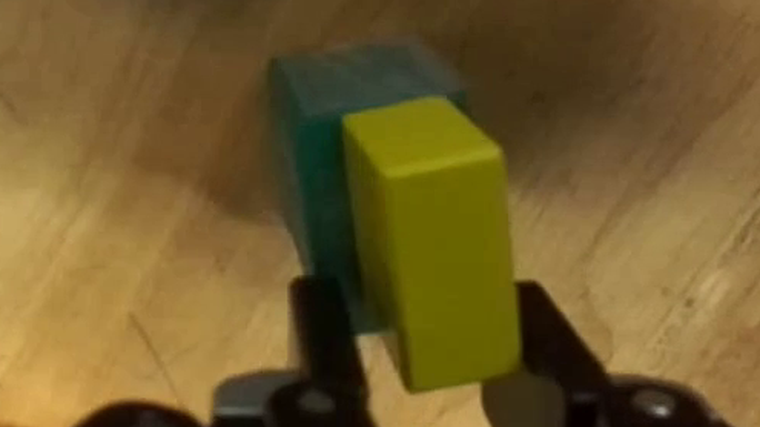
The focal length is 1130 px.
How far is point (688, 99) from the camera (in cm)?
20.9
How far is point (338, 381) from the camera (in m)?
0.13
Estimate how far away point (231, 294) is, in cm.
22.0
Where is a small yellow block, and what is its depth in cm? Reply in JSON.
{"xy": [429, 168], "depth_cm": 14.3}
